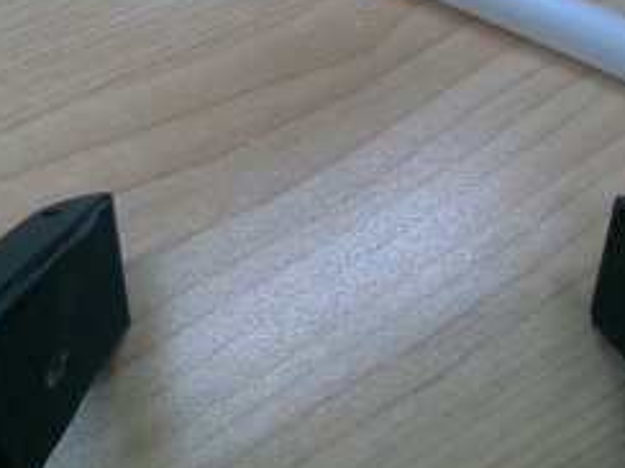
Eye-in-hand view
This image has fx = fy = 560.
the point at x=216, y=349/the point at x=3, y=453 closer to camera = The point at x=3, y=453
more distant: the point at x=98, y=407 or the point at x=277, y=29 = The point at x=277, y=29
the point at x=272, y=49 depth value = 12.6 cm
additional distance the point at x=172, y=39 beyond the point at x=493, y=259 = 2.2 cm
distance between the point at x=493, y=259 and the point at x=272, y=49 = 6.7 cm
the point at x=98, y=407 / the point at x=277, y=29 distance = 8.8 cm
